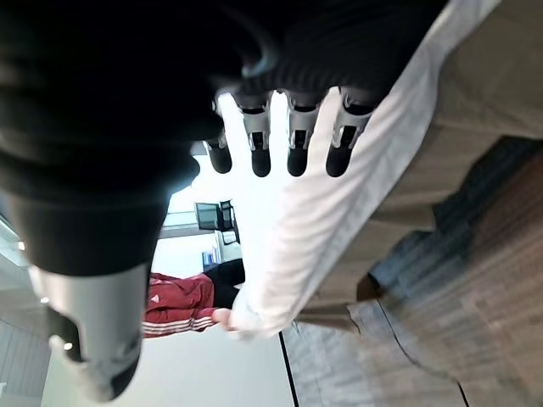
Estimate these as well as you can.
> Compute the depth of pixel (493, 294) in camera coordinates. Answer in inches. Just the number.
30.1
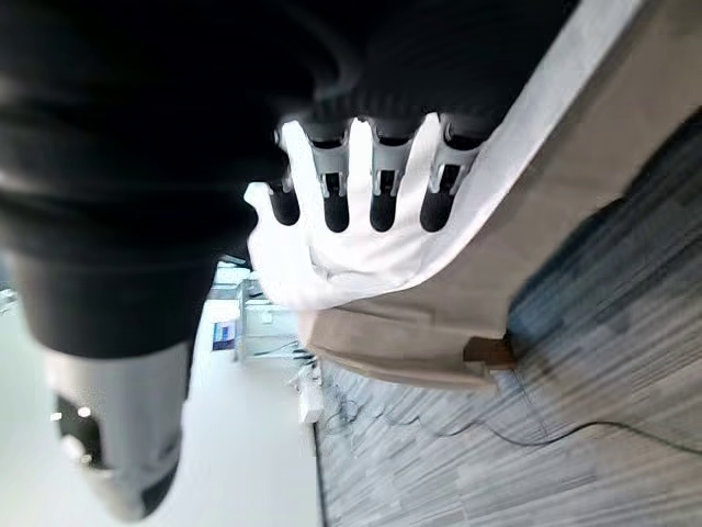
> Compute the depth of pixel (394, 25) in camera coordinates. Answer in inches. Just the number.
2.4
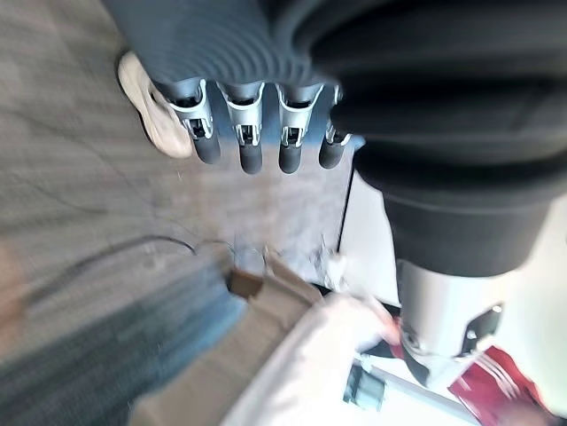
> Compute the depth of pixel (82, 409) in camera coordinates. Answer in inches. Just the number.
31.4
